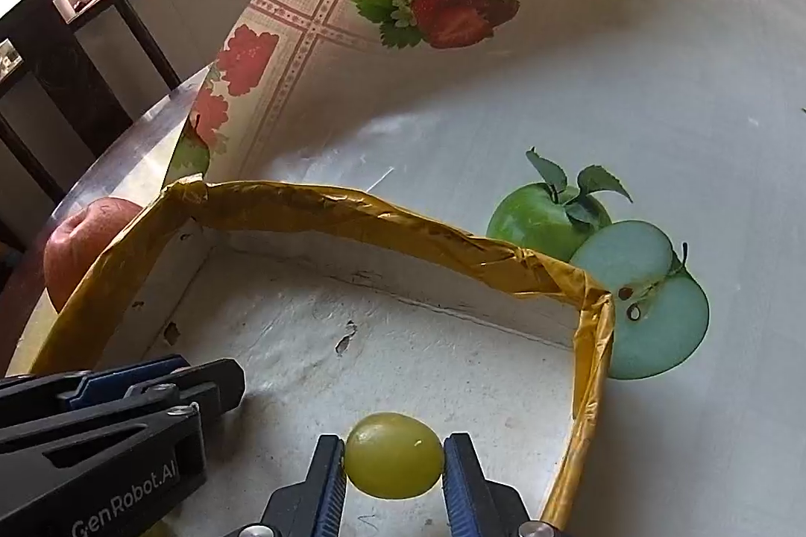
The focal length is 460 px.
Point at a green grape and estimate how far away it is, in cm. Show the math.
Pixel: (392, 451)
Opposite edges: (344, 455), (443, 455)
Apparent size = 443 - 344 = 99 px
Actual size ≈ 2.4 cm
Distance from the camera = focal length * actual size / apparent size = 460 * 2.4 / 99 = 11.2 cm
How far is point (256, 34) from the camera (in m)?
0.201
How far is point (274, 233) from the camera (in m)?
0.176
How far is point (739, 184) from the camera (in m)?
0.139
